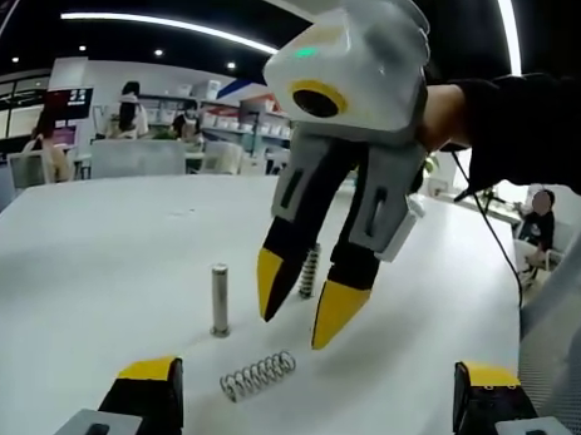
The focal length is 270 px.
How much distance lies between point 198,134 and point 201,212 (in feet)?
12.677

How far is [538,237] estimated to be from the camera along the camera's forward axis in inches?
80.63

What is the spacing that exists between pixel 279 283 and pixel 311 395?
3.03 inches

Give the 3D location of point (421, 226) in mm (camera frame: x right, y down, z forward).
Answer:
(375, 21, 702)

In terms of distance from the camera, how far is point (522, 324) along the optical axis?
0.795ft

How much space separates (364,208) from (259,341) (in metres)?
0.130

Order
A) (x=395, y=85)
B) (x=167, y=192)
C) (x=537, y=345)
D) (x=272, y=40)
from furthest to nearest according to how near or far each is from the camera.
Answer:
(x=272, y=40) > (x=167, y=192) > (x=537, y=345) > (x=395, y=85)

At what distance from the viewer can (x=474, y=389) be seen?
6.2 cm

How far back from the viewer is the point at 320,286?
11.51 inches

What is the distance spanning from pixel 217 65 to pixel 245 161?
7.467 feet

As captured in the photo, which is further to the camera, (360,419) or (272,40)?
(272,40)

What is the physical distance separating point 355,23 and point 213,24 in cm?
415.8

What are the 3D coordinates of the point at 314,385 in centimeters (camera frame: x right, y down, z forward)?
(1.3, 11.1, 15.1)

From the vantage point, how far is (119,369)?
0.431ft

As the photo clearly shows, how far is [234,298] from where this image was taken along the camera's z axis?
9.66 inches

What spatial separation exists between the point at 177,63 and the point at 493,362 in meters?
5.060

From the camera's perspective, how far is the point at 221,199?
2.220 ft

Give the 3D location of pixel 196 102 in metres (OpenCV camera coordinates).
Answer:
(-1.665, -1.997, 4.103)

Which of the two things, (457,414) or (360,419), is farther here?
(360,419)

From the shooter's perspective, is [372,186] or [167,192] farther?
[167,192]

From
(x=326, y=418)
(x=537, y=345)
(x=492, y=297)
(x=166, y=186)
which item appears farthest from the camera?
(x=166, y=186)

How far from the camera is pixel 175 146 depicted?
118.2 cm

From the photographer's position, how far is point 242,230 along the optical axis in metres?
0.460
